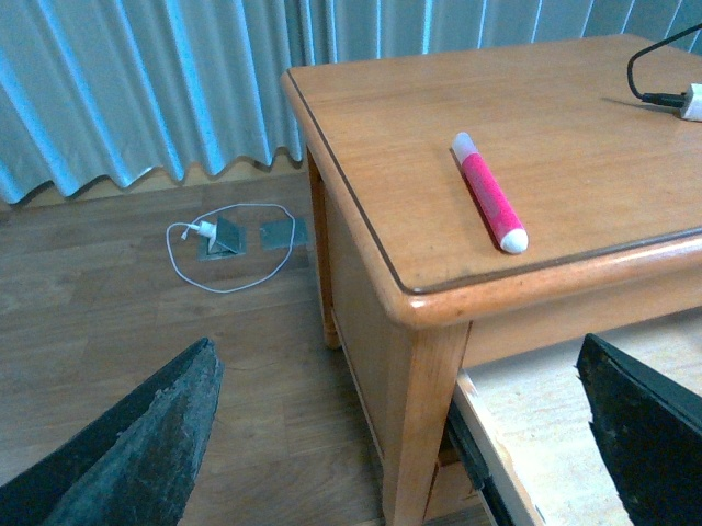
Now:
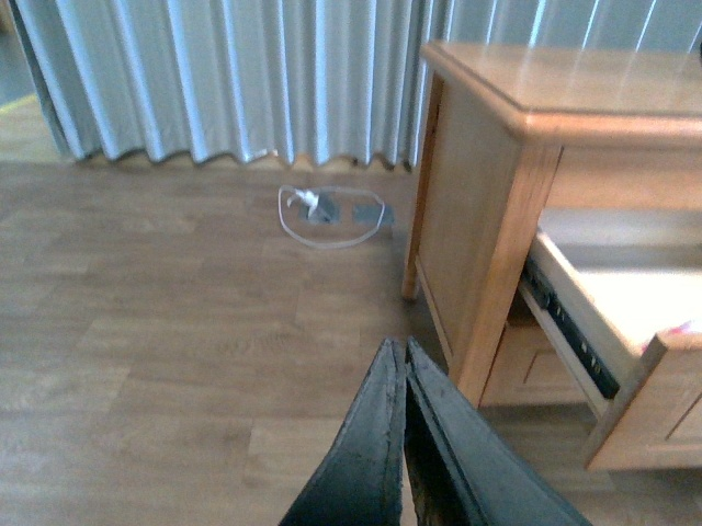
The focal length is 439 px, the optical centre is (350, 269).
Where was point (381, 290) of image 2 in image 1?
[301, 340]
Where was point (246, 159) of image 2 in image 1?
[126, 182]
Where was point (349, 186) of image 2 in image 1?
[252, 199]
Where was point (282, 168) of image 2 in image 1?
[172, 185]
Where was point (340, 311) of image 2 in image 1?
[257, 380]
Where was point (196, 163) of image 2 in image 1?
[67, 197]
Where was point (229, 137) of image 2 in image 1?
[100, 159]
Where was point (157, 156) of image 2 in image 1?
[13, 196]
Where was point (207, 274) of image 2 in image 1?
[93, 360]
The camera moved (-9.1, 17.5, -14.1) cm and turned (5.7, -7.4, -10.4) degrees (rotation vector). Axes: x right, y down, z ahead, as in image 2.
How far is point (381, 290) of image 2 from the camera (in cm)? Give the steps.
Match in image 1: (301, 340)
Lens distortion: small
Corrected for the turn = (301, 340) rotated by (-5.7, 7.4, 10.4) degrees = (341, 380)
Disparity in y = 380 − 290 = 90 px
Pixels from centre = 380 − 269 = 111 px
Depth = (focal length × move down − pixels from centre × move ahead) ÷ disparity = (439 × 17.5 − 111 × (-14.1)) ÷ 90 = (7682.5 − (-1565.1)) ÷ 90 = 9247.6 ÷ 90 = 102.8 cm
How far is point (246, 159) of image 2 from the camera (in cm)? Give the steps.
Match in image 1: (126, 182)
Lens distortion: small
Corrected for the turn = (126, 182) rotated by (-5.7, 7.4, 10.4) degrees = (210, 199)
Disparity in y = 199 − 159 = 40 px
Pixels from centre = 199 − 269 = -70 px
Depth = (focal length × move down − pixels from centre × move ahead) ÷ disparity = (439 × 17.5 − (-70) × (-14.1)) ÷ 40 = (7682.5 − 987) ÷ 40 = 6695.5 ÷ 40 = 167.4 cm
